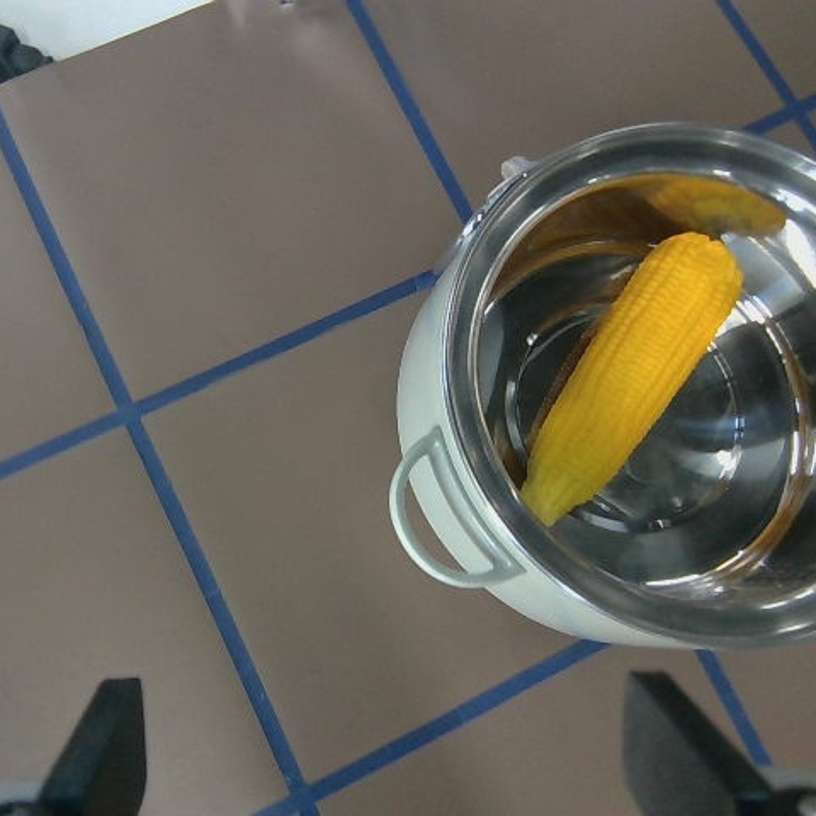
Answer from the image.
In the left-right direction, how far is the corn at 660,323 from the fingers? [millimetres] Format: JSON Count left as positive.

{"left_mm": -162}

